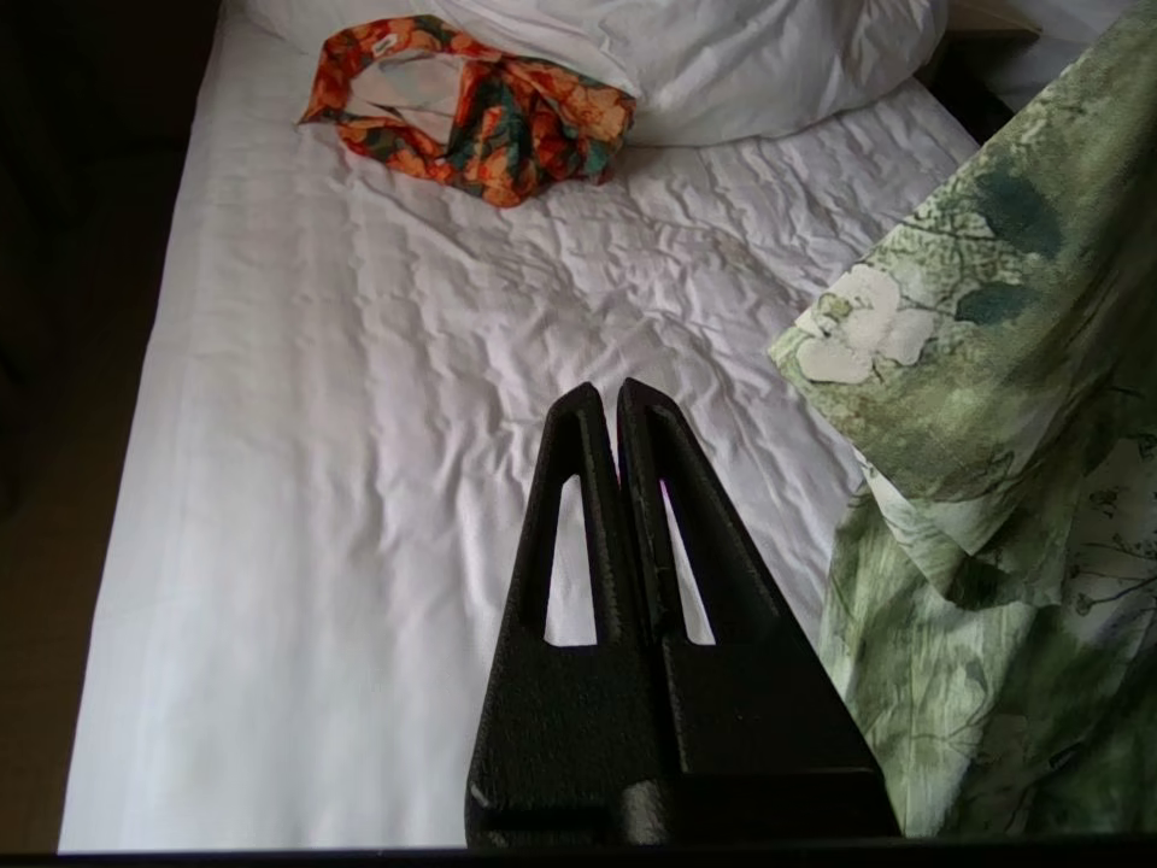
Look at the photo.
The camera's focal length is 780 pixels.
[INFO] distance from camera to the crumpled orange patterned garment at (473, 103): 98 centimeters
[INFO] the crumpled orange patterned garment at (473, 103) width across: 19 centimeters
